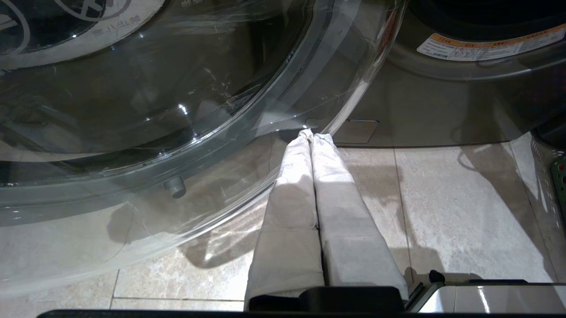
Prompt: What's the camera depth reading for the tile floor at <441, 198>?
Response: 748 mm

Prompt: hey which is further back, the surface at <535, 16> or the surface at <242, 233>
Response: the surface at <242, 233>

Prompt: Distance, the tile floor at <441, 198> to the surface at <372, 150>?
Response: 218 mm

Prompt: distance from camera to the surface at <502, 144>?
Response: 812 mm

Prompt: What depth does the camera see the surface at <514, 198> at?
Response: 749 mm

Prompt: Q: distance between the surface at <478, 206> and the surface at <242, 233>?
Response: 613 mm

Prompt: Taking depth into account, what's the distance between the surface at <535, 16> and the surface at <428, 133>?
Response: 312 mm

